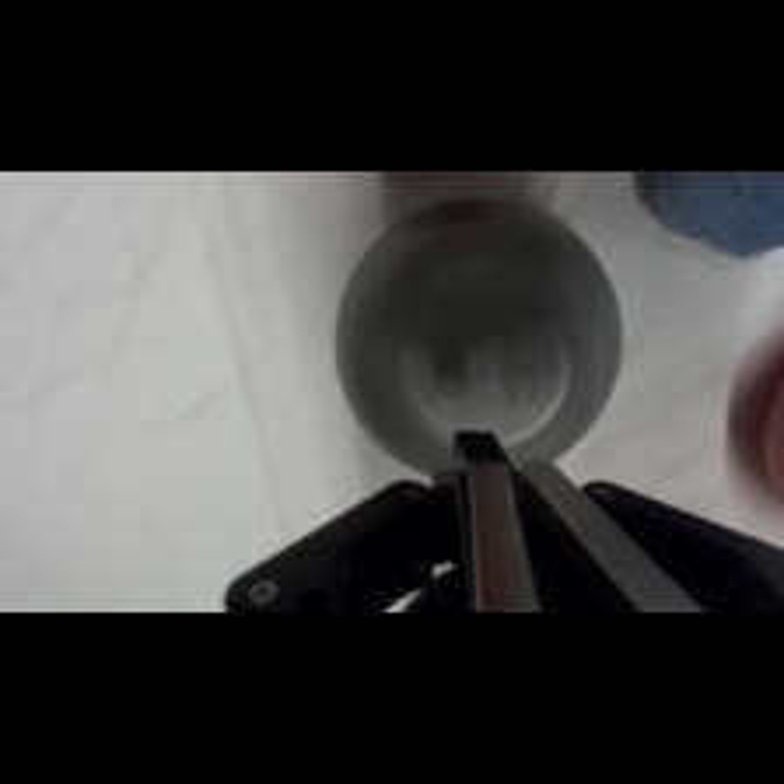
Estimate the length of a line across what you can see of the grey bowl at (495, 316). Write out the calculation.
True size ≈ 15.5 cm
Edge pixels: (336, 346), (622, 320)
Size in pixels = sqrt((622 - 336)^2 + (346 - 320)^2) = 287 px
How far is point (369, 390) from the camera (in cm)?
22.6
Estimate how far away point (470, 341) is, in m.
0.205
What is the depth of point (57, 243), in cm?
26.5
